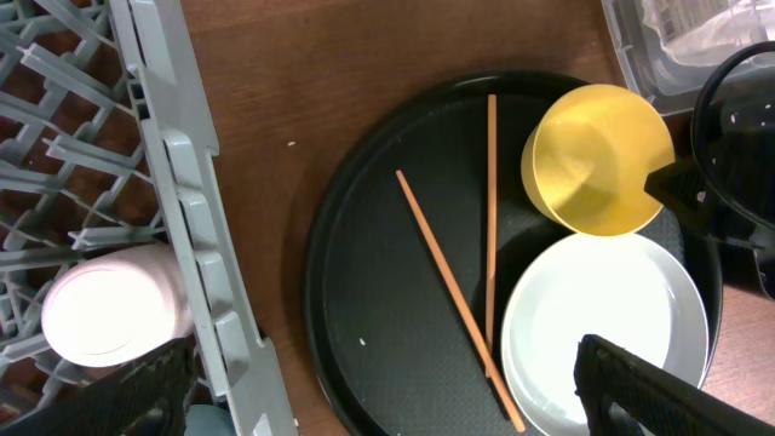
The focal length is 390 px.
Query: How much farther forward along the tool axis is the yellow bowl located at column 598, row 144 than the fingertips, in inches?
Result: 10.7 in
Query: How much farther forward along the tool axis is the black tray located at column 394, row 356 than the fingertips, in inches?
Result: 6.8 in
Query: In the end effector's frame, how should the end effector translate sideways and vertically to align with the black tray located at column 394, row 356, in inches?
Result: 0.2 in to the right, 6.9 in down
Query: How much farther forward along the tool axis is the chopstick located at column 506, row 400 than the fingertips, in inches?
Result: 6.1 in
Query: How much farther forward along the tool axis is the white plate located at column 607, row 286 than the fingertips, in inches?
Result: 8.5 in
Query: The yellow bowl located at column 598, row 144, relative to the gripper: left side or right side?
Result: Right
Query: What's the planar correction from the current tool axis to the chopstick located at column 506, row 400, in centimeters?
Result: 9.9 cm to the right, 20.7 cm down
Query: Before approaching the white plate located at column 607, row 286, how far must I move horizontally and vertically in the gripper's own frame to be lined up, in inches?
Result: 7.7 in to the right, 5.3 in down
